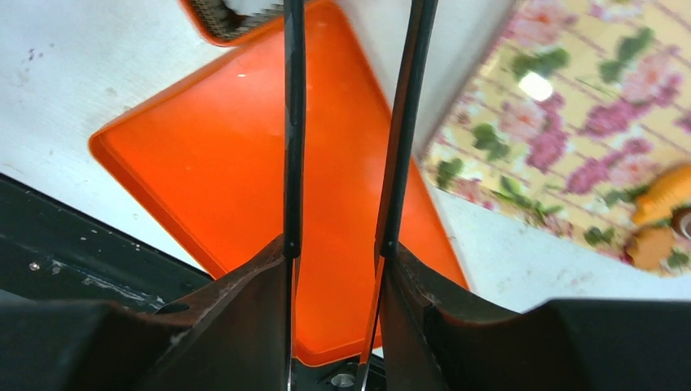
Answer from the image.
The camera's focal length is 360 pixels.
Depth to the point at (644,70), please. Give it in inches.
9.3 in.

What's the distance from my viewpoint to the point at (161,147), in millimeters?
262 mm.

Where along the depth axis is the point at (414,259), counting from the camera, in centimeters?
10.8 cm.

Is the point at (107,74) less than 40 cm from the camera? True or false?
True.

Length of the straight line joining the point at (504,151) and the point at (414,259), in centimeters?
19.8 cm.

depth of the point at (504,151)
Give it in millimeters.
269 mm.

